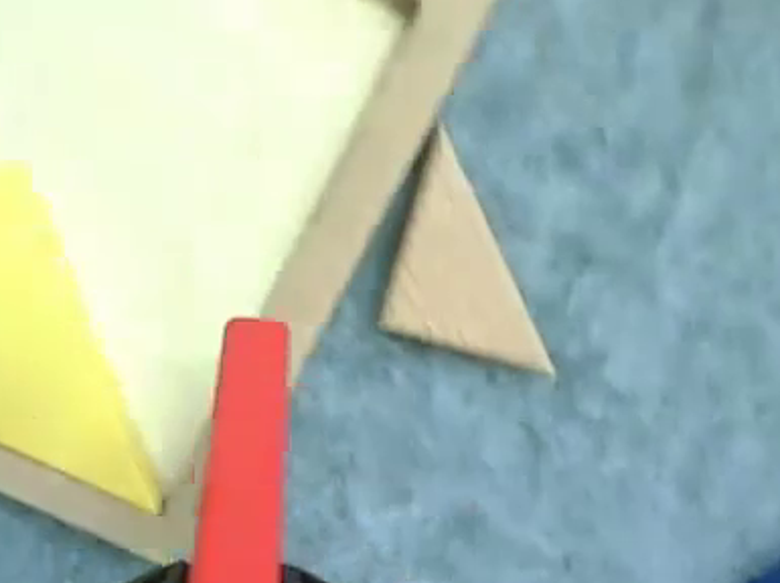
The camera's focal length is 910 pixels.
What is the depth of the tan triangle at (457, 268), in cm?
15.8
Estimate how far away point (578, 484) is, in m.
0.184
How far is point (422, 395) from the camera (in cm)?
17.7
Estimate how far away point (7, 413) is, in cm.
17.0
